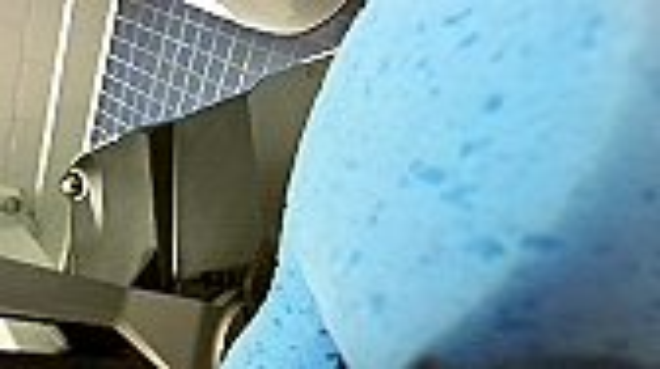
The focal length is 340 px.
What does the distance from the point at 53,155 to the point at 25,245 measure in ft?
0.84

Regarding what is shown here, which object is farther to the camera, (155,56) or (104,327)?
(155,56)

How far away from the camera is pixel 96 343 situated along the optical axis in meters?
0.28

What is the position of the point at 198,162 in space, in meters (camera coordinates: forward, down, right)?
(0.511, -0.037, -0.182)

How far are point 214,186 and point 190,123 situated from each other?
10.9 cm

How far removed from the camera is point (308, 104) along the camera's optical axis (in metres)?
0.39

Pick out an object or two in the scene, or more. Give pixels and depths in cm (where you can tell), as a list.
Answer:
- blue mosaic floor (178, 68): 83.9 cm
- sponge (473, 186)

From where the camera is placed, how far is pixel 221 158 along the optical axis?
49.4 centimetres

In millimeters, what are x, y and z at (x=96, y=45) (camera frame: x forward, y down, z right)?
(932, -390, -613)

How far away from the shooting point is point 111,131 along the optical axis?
38.44 inches

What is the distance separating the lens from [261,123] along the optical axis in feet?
1.39

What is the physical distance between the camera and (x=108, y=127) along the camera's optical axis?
982 millimetres

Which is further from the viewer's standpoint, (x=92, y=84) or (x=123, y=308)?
(x=92, y=84)

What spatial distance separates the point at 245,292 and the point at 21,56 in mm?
900

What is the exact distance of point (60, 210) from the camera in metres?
1.05

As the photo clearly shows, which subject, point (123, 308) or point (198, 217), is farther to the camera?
point (198, 217)

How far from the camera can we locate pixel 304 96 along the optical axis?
395 millimetres

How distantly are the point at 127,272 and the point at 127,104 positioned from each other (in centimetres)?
59.2
